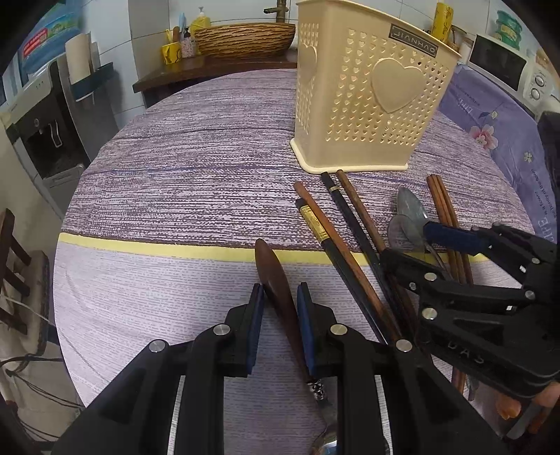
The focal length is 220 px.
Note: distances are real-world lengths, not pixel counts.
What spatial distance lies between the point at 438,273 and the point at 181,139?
0.911ft

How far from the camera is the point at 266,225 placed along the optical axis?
0.515 ft

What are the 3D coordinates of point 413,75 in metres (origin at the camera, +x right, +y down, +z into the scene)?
(0.106, -0.126, 0.109)

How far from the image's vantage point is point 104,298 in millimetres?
114

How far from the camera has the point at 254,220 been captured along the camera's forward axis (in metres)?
0.16

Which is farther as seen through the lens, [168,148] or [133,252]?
[168,148]

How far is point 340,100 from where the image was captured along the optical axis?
0.432ft

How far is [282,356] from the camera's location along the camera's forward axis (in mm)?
108

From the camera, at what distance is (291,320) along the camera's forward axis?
11.2 cm

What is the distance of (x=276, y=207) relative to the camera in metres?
0.17

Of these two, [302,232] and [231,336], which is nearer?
[231,336]

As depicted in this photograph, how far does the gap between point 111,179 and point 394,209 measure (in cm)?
29.4

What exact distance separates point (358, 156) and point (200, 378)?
20.4 centimetres

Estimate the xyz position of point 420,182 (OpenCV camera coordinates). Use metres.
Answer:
(0.159, -0.060, 0.201)

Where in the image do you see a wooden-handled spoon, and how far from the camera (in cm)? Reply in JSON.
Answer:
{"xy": [277, 284], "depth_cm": 12.0}

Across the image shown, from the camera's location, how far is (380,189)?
0.19m

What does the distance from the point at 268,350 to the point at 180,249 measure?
0.09 m
